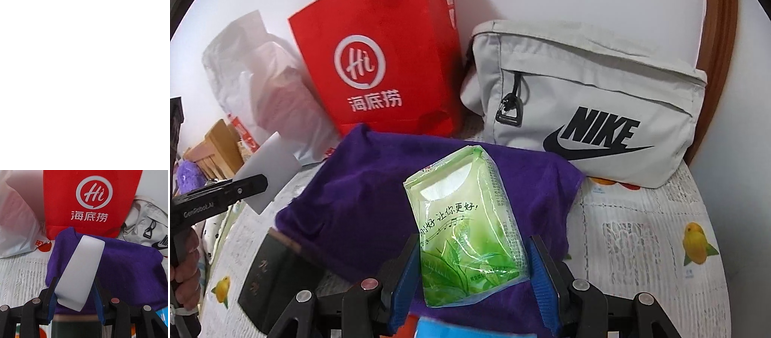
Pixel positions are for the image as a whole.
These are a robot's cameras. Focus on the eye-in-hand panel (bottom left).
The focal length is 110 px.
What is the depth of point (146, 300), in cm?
23.0
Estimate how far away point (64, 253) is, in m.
0.269
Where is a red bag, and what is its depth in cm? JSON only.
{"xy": [91, 189], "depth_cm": 20.9}
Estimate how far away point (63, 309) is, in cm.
16.3
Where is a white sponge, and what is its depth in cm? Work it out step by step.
Location: (80, 272)
Edge pixels: (66, 266), (94, 277)
Span in the image = √((94 - 66)² + (277 - 266)²) = 30 px
Actual span ≈ 2.9 cm
Distance from the camera = focal length × actual span / span in the image = 110 × 2.9 / 30 = 10.6 cm
